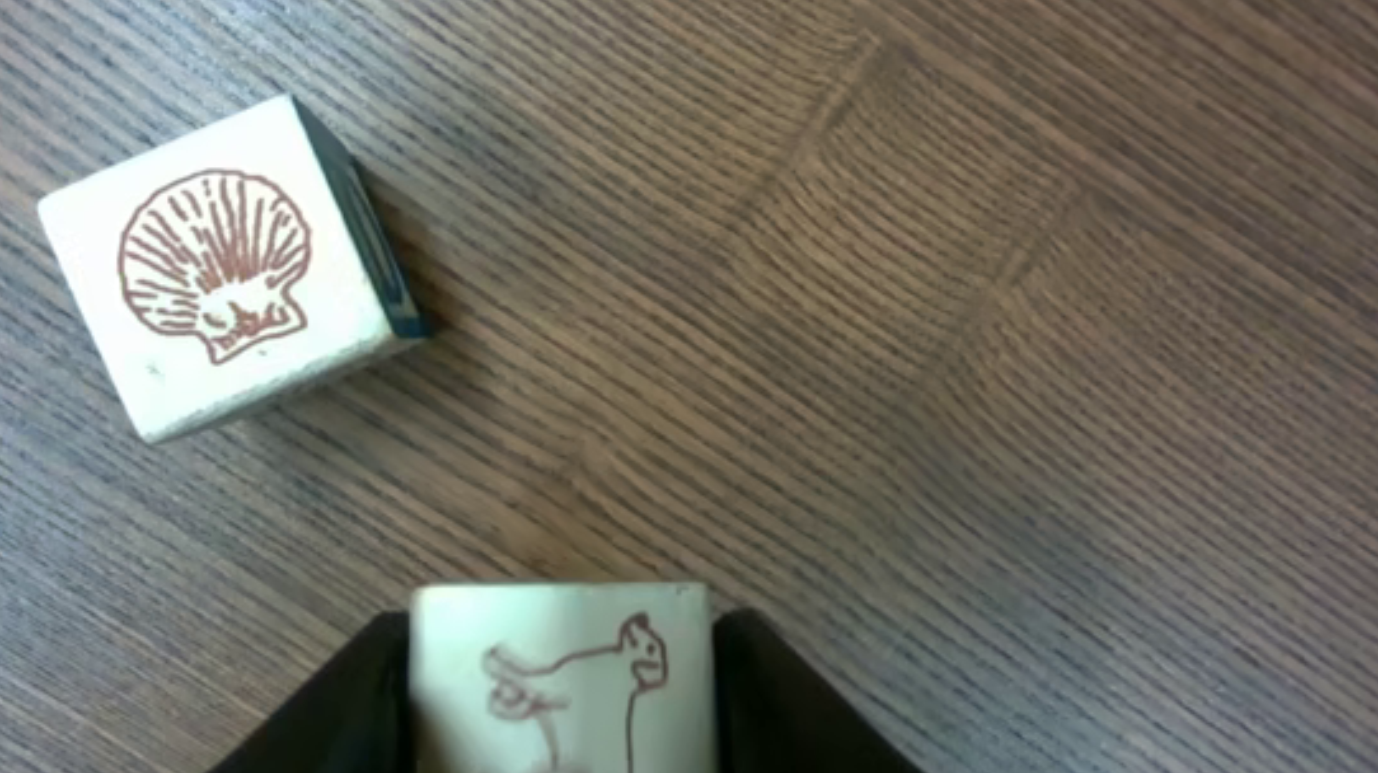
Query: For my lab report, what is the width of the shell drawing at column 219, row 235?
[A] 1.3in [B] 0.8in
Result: B
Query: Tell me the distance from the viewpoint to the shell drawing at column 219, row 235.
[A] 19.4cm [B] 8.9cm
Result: B
